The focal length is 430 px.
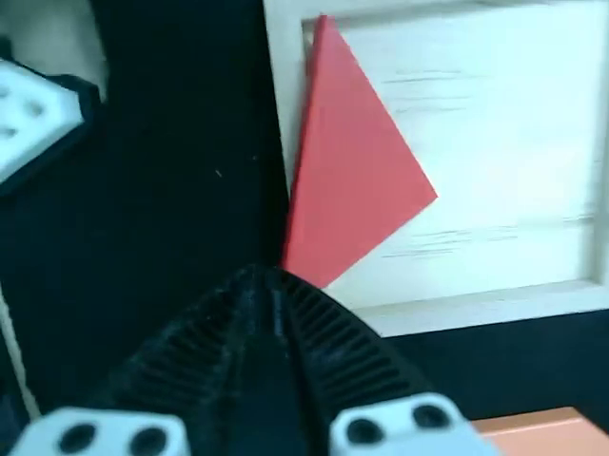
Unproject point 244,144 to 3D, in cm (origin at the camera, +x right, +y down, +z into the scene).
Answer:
(-1.8, -2.5, 14.2)

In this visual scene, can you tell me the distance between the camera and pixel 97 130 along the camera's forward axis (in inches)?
5.37

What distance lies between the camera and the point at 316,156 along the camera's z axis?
0.140 meters

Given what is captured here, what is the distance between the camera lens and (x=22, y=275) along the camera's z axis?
14.8 centimetres

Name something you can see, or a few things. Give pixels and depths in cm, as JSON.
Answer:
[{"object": "red triangle", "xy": [352, 162], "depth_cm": 14.2}]

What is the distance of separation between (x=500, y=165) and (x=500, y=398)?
0.324 ft

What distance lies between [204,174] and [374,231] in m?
0.061

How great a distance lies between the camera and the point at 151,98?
0.135m

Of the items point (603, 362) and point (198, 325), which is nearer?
point (198, 325)

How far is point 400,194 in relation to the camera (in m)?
0.148

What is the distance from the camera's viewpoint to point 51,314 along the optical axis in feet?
0.501

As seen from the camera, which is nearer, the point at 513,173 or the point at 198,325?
the point at 198,325

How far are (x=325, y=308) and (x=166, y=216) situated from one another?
0.067 m

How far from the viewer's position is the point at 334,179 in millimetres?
143

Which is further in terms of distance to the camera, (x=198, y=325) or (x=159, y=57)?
(x=159, y=57)

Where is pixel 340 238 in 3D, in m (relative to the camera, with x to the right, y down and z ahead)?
(0.014, 0.006, 0.149)

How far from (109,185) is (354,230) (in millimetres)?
83

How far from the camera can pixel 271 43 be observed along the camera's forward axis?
0.432 ft
